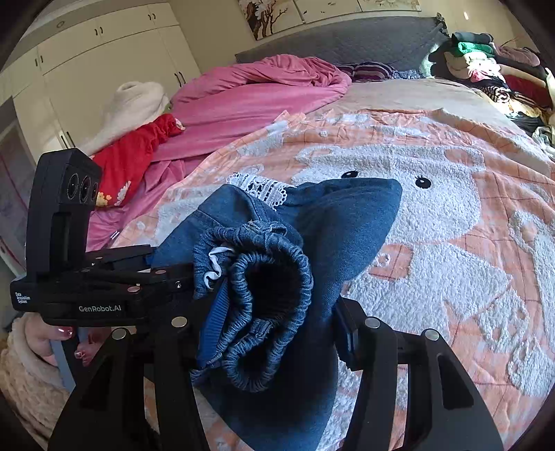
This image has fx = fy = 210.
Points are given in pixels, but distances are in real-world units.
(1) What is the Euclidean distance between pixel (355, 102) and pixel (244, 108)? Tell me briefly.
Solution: Best guess: 18.0 inches.
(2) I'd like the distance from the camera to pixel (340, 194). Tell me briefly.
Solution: 6.0 inches from the camera.
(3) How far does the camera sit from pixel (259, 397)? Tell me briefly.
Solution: Maybe 3.4 inches.
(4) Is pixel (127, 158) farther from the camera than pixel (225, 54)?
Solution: no
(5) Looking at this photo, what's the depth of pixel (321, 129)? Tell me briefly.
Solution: 17.3 inches from the camera.
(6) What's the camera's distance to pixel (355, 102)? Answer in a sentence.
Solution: That's 28.4 inches.
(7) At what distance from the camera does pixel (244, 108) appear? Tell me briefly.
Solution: Roughly 24.8 inches from the viewpoint.
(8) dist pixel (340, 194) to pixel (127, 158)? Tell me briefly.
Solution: 24.6 inches
